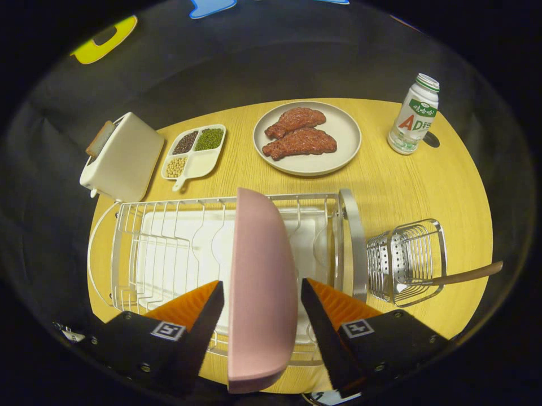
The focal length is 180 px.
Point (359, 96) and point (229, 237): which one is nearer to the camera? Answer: point (229, 237)
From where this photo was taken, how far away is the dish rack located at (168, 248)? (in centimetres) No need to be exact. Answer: 31
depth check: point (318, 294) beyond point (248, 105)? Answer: No
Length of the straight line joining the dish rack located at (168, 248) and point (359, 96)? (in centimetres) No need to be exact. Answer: 59
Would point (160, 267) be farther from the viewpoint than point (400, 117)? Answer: Yes
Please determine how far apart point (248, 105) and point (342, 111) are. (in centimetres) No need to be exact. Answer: 25
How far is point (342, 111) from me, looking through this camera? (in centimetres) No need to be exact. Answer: 32
